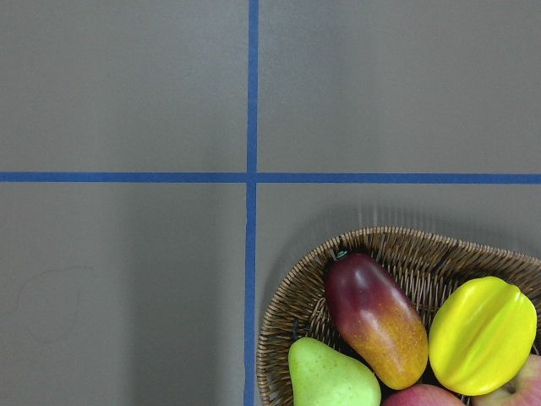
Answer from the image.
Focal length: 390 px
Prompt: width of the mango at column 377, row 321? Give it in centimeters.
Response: 6.2 cm

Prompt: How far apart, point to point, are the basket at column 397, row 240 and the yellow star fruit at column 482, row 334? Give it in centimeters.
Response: 9.9 cm

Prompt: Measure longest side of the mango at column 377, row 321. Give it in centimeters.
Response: 11.6 cm

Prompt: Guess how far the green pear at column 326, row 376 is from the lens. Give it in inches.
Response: 12.5 in

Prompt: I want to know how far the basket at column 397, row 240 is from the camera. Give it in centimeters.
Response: 35.1 cm

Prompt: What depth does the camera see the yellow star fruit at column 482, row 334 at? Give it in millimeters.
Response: 316 mm

